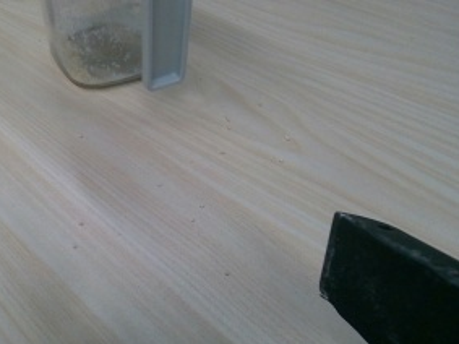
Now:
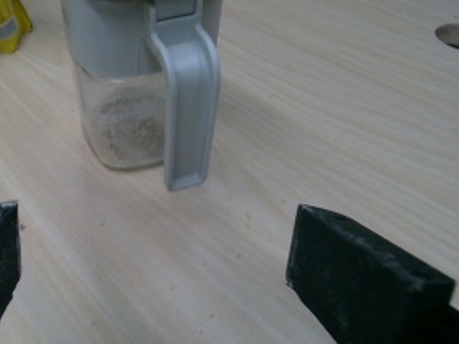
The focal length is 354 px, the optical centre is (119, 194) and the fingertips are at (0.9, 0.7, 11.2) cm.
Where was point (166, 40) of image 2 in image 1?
out of view
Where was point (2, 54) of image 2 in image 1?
out of view
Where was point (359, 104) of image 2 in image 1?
[322, 22]
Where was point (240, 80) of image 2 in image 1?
[207, 7]
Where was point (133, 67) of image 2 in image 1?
out of view
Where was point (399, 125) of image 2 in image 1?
[362, 37]
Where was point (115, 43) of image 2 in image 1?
out of view
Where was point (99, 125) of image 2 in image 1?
[70, 45]
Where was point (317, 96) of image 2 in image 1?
[282, 17]
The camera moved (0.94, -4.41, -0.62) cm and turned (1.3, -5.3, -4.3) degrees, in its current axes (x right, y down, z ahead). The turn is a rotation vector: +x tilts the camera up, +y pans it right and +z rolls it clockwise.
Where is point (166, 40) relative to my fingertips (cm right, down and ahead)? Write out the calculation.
In image 1: out of view, so can't triangulate
Depth: about 14.4 cm
Right of the camera = (x - centre x) * depth / focal length = (166 - 119) * 14.4 / 354 = 1.9 cm
Down from the camera = (y - centre y) * depth / focal length = (40 - 194) * 14.4 / 354 = -6.3 cm
From the fingertips = (right, down, depth) - fingertips = (1.9, -6.3, 14.4) - (0.9, 0.7, 11.2) = (1.0, -7.0, 3.2) cm
Would closing now pinch that exact spot? no
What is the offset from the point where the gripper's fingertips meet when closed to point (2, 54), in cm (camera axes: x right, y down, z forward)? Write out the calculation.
In image 1: out of view, so can't triangulate
Depth: about 31.0 cm
Right of the camera: about -10.3 cm
Down from the camera: about -12.4 cm
From the fingertips = (right, down, depth) - fingertips = (-10.3, -12.4, 31.0) - (0.9, 0.7, 11.2) = (-11.2, -13.1, 19.8) cm
Would closing now pinch that exact spot? no
